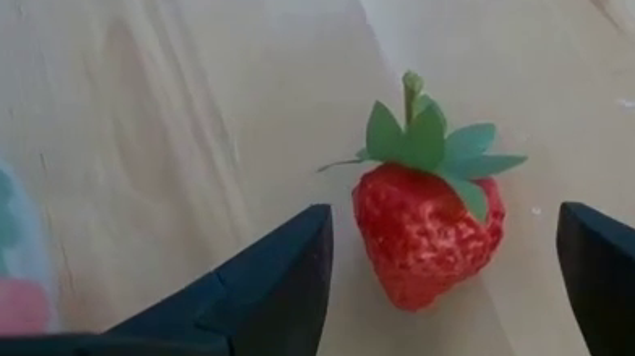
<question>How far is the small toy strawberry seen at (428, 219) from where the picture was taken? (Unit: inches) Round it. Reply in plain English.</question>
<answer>The small toy strawberry seen at (428, 219) lies at roughly 4 in from the camera.</answer>
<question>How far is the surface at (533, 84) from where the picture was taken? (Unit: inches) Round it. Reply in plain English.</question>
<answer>The surface at (533, 84) lies at roughly 5 in from the camera.</answer>
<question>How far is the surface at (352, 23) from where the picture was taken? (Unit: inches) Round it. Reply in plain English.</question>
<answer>The surface at (352, 23) lies at roughly 6 in from the camera.</answer>
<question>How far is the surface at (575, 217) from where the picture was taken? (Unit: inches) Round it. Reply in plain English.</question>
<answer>The surface at (575, 217) lies at roughly 4 in from the camera.</answer>
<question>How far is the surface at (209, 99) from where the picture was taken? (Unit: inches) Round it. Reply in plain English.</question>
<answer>The surface at (209, 99) lies at roughly 6 in from the camera.</answer>
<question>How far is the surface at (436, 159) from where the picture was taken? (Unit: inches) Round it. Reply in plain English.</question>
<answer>The surface at (436, 159) lies at roughly 4 in from the camera.</answer>
